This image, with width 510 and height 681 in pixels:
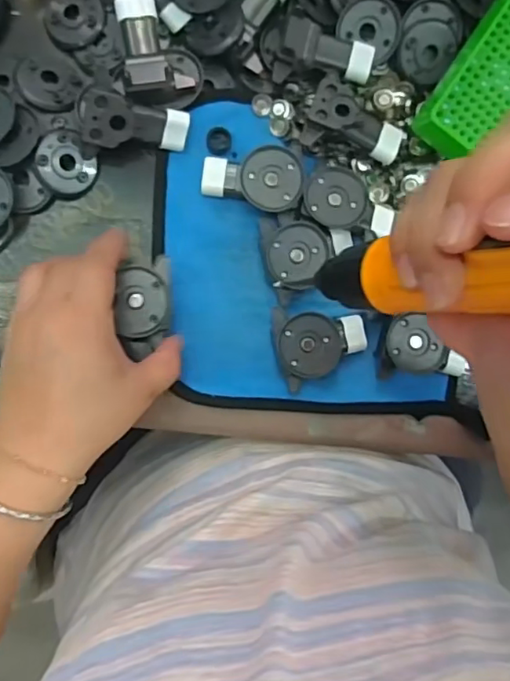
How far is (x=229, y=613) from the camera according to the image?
0.264m

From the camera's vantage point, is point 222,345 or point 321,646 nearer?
point 321,646

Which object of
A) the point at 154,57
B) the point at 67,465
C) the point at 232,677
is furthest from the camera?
the point at 154,57

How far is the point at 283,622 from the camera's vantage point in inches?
10.02

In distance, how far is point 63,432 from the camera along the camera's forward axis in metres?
0.288

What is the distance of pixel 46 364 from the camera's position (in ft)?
0.935

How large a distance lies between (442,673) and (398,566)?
0.200 ft

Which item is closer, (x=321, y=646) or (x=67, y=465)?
(x=321, y=646)

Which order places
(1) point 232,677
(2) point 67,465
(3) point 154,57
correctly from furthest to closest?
(3) point 154,57, (2) point 67,465, (1) point 232,677

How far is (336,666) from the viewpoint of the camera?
9.48 inches

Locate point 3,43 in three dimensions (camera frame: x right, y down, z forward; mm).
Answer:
(-168, -199, 375)

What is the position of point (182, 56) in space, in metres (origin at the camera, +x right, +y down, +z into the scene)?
(-0.049, -0.192, 0.382)

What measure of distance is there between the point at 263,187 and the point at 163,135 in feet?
0.241

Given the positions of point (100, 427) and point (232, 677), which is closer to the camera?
point (232, 677)

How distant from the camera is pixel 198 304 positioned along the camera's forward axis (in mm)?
382

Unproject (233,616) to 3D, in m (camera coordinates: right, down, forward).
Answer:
(-0.010, 0.127, 0.262)

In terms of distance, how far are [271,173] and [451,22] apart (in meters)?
0.166

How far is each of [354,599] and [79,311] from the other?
7.74 inches

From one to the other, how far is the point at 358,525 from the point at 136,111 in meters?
0.292

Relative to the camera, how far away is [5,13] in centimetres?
36.6

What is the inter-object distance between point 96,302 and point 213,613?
163 mm

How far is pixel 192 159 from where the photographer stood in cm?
38.2

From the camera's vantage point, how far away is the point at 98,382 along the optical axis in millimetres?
300
